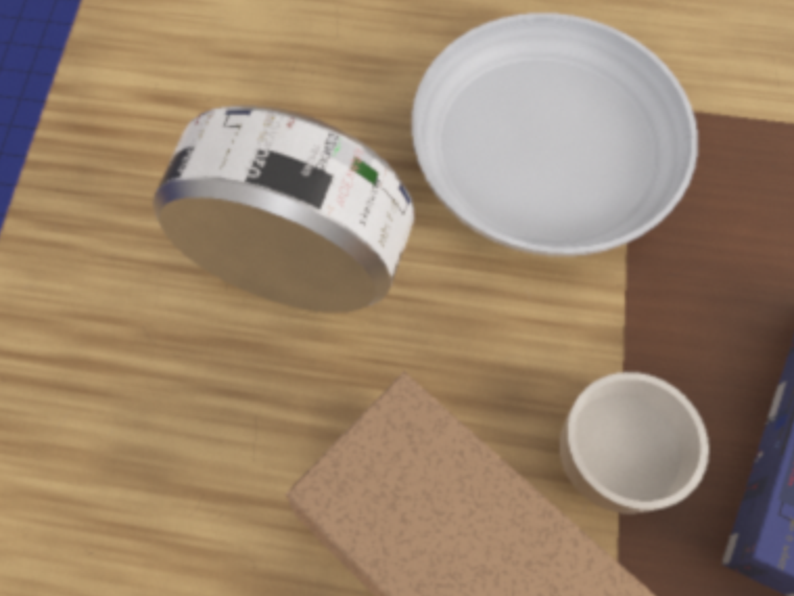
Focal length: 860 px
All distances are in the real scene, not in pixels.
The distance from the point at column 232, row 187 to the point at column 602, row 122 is 17.4 centimeters.
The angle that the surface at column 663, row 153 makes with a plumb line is 53 degrees.
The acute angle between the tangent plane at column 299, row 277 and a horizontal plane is 90 degrees.
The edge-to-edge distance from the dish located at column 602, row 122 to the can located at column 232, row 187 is 2.4 centimeters.
